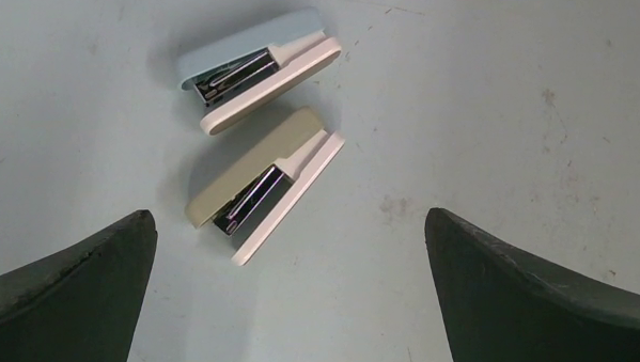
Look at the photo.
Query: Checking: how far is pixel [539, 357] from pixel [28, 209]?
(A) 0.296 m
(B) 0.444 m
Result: (A) 0.296 m
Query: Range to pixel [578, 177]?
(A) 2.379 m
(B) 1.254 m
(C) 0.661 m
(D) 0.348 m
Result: (D) 0.348 m
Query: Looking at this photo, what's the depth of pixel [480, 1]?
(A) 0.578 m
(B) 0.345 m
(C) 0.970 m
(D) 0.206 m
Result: (B) 0.345 m
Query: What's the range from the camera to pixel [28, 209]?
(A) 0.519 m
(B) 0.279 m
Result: (B) 0.279 m
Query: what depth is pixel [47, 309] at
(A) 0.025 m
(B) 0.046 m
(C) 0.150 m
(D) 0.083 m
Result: (D) 0.083 m
